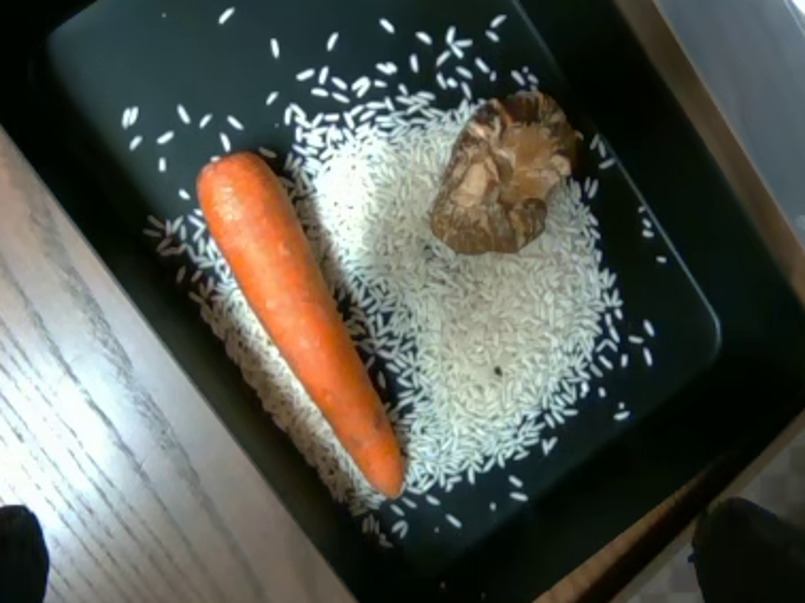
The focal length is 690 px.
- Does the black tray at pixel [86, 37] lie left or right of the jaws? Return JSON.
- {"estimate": "left"}
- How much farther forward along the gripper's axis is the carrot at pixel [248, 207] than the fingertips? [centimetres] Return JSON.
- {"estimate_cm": 14.4}
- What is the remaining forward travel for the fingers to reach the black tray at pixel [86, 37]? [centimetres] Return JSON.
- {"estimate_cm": 18.9}
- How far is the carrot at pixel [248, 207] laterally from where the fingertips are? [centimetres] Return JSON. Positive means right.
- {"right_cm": -4.0}
